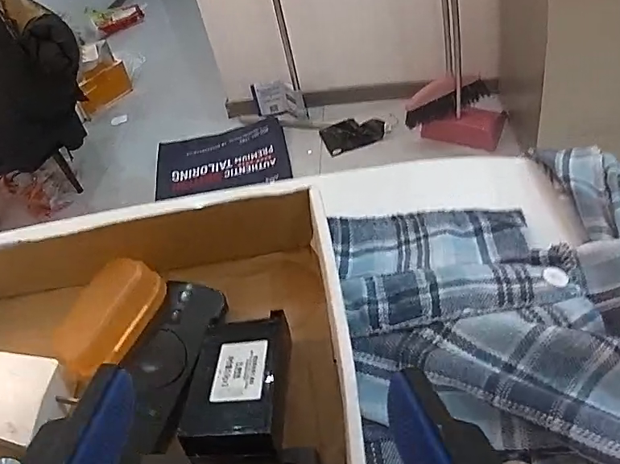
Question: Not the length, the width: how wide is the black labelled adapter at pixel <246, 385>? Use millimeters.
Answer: 37 mm

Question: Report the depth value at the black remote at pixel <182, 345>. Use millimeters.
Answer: 217 mm

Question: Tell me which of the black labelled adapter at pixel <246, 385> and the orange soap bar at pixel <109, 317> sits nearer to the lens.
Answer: the black labelled adapter

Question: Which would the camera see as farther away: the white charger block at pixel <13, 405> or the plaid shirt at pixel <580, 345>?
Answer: the white charger block

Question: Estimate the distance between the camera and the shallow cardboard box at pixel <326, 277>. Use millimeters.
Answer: 194 mm

